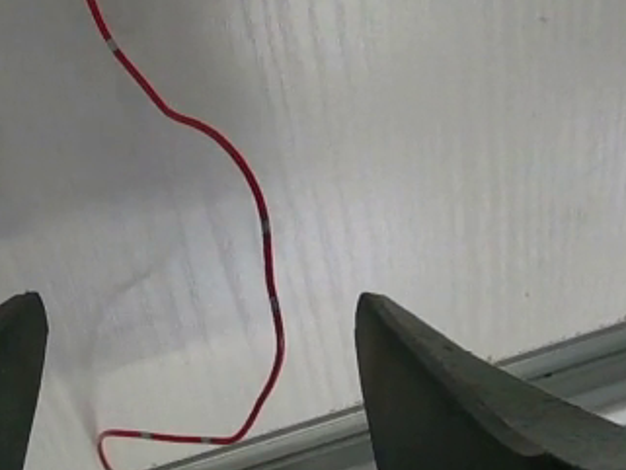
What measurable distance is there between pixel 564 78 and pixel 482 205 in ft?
0.12

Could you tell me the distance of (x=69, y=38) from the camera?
0.456 ft

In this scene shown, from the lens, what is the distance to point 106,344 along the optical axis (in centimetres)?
18.3

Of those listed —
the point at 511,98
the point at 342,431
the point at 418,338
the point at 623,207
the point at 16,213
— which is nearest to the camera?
the point at 418,338

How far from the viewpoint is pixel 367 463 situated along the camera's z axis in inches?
9.56

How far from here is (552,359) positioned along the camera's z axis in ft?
0.79

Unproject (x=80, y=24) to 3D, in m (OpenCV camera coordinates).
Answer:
(-0.044, -0.040, 0.138)

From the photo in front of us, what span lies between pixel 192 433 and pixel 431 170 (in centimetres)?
9.7

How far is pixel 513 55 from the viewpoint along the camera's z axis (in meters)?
0.17

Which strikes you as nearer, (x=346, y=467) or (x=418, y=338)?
(x=418, y=338)

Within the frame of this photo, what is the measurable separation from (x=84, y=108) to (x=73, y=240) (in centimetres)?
3.2

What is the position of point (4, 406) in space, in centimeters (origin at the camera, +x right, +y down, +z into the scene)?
(-4.9, 2.7, 11.5)

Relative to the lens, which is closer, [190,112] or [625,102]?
[190,112]

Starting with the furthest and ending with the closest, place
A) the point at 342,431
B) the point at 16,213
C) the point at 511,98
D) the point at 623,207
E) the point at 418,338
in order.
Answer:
the point at 342,431 → the point at 623,207 → the point at 511,98 → the point at 16,213 → the point at 418,338

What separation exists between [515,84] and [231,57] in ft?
0.22

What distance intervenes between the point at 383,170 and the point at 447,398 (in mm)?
89

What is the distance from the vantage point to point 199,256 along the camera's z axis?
17.7 centimetres

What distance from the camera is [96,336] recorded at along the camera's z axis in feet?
0.59

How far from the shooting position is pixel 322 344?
0.21 metres

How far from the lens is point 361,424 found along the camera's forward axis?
23.1 cm

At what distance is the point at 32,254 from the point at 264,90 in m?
0.06

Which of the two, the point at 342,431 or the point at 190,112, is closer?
the point at 190,112

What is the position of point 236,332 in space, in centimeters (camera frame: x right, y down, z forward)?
(-2.1, 2.5, 19.4)
